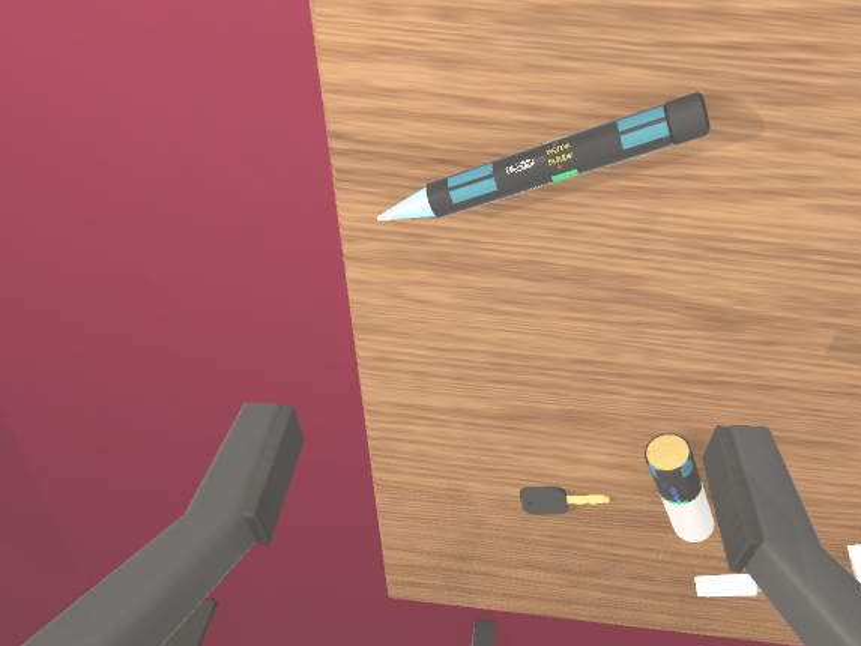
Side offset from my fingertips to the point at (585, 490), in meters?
Right by 0.046 meters.
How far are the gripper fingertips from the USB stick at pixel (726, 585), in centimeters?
Roughly 32.2 centimeters.
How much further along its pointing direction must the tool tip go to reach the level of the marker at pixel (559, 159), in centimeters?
Roughly 8.6 centimeters.
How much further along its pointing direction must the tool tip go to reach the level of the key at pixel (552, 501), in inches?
Roughly 4.0 inches.
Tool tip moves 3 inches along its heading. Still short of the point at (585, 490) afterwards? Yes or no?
Yes.
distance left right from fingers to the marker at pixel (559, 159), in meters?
Right by 0.014 meters.
